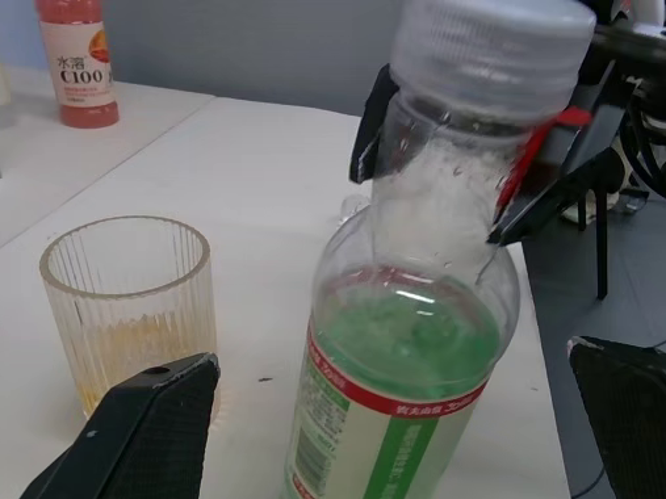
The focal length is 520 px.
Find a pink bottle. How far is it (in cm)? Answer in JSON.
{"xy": [76, 58], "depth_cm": 52.8}
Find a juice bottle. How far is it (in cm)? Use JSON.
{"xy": [393, 409], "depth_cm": 15.7}
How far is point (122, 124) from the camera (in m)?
0.584
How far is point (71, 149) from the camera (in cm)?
51.8
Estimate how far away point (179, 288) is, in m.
0.201
